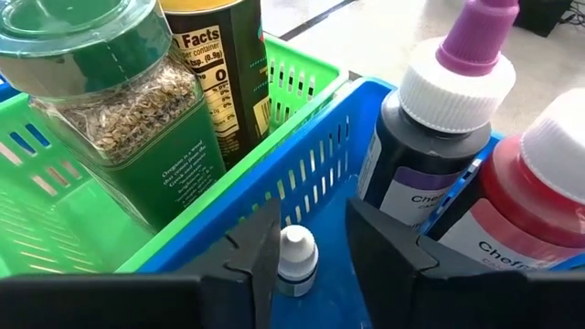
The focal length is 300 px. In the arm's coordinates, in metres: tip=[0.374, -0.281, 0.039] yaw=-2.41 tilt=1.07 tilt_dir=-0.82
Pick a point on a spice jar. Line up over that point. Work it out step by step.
Spice jar: at (111, 110)
Where the gripper would land: (317, 263)
Offset right in the image ≈ -0.058 m
Offset up in the image ≈ 0.006 m
Image right, in the arm's axes = (cos(yaw), sin(yaw)) = (cos(-2.41), sin(-2.41)) = (-0.744, -0.668)
Image up, in the arm's axes = (-sin(yaw), cos(yaw)) = (0.668, -0.744)
Move = offset right × image right + offset up × image up = -0.058 × (-0.744, -0.668) + 0.006 × (0.668, -0.744) = (0.047, 0.034) m
Target = tip + move = (0.374, -0.281) + (0.047, 0.034) = (0.421, -0.247) m
Length of the move = √(0.047² + 0.034²) = 0.058 m
Lined up to begin with (within 0.02 m)? 0.058 ≥ 0.02, so no
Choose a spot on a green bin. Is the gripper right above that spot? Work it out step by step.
Green bin: at (55, 219)
Where the gripper would land: (317, 263)
Offset right in the image ≈ -0.133 m
Offset up in the image ≈ 0.019 m
Image right, in the arm's axes = (cos(yaw), sin(yaw)) = (cos(-2.41), sin(-2.41)) = (-0.744, -0.668)
Image up, in the arm's axes = (-sin(yaw), cos(yaw)) = (0.668, -0.744)
Move = offset right × image right + offset up × image up = -0.133 × (-0.744, -0.668) + 0.019 × (0.668, -0.744) = (0.112, 0.075) m
Target = tip + move = (0.374, -0.281) + (0.112, 0.075) = (0.486, -0.206) m
Length of the move = √(0.112² + 0.075²) = 0.135 m
Lined up (within 0.02 m)? 0.135 ≥ 0.02, so no
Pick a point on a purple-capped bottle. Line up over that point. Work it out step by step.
Purple-capped bottle: at (430, 137)
Where the gripper would land: (317, 263)
Offset right in the image ≈ 0.032 m
Offset up in the image ≈ 0.006 m
Image right, in the arm's axes = (cos(yaw), sin(yaw)) = (cos(-2.41), sin(-2.41)) = (-0.744, -0.668)
Image up, in the arm's axes = (-sin(yaw), cos(yaw)) = (0.668, -0.744)
Move = offset right × image right + offset up × image up = 0.032 × (-0.744, -0.668) + 0.006 × (0.668, -0.744) = (-0.020, -0.026) m
Target = tip + move = (0.374, -0.281) + (-0.020, -0.026) = (0.354, -0.307) m
Length of the move = √((-0.020)² + (-0.026)²) = 0.033 m
Lined up to begin with (within 0.02 m)? 0.033 ≥ 0.02, so no
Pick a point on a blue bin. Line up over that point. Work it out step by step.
Blue bin: at (302, 174)
Where the gripper would land: (317, 263)
Offset right in the image ≈ -0.006 m
Offset up in the image ≈ 0.024 m
Image right, in the arm's axes = (cos(yaw), sin(yaw)) = (cos(-2.41), sin(-2.41)) = (-0.744, -0.668)
Image up, in the arm's axes = (-sin(yaw), cos(yaw)) = (0.668, -0.744)
Move = offset right × image right + offset up × image up = -0.006 × (-0.744, -0.668) + 0.024 × (0.668, -0.744) = (0.020, -0.014) m
Target = tip + move = (0.374, -0.281) + (0.020, -0.014) = (0.394, -0.295) m
Length of the move = √(0.020² + (-0.014)²) = 0.024 m
Lined up to begin with (within 0.02 m)? 0.024 ≥ 0.02, so no
